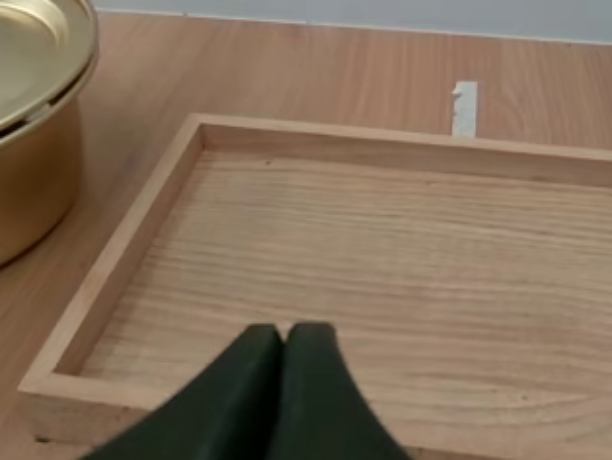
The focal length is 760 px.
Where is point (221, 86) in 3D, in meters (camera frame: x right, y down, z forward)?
(-0.047, -0.081, 0.423)

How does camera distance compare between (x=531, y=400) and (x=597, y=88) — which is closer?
(x=531, y=400)

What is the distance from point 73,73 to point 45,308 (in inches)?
3.59

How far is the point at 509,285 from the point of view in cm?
28.7

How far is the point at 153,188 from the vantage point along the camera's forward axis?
32.1 cm

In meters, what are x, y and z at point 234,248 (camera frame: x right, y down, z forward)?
(-0.028, 0.007, 0.310)

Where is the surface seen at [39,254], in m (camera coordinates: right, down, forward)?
(-0.110, 0.009, 0.326)

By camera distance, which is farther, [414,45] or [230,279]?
[414,45]

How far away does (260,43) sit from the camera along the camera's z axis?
46.0cm

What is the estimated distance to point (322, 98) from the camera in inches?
16.14

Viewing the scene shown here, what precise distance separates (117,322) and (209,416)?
0.208 meters

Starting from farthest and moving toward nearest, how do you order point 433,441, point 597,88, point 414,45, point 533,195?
point 414,45, point 597,88, point 533,195, point 433,441

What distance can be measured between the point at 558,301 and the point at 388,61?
0.207 metres

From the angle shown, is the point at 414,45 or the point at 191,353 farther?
the point at 414,45

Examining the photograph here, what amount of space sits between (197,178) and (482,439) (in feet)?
0.592

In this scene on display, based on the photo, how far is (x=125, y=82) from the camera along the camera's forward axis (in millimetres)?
431

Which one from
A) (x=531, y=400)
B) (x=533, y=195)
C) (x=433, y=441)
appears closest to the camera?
(x=433, y=441)

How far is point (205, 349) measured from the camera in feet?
0.892

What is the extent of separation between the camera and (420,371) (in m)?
0.259

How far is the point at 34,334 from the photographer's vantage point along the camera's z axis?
293 millimetres

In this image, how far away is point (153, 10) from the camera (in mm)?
498

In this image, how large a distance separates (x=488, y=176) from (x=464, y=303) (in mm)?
78
